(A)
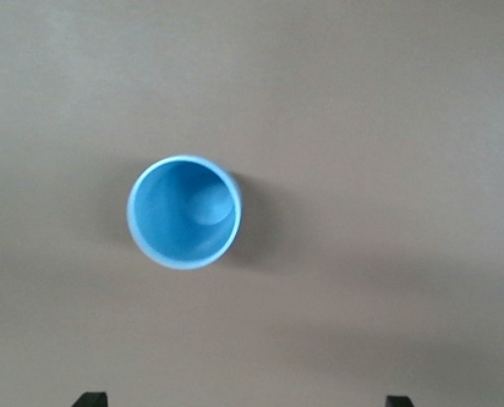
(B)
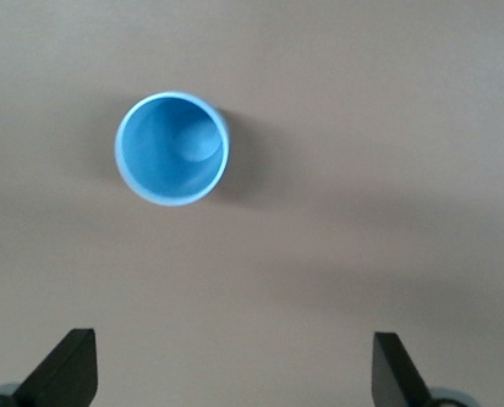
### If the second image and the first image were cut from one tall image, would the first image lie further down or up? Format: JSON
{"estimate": "up"}

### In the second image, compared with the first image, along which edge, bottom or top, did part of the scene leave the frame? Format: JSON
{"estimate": "top"}

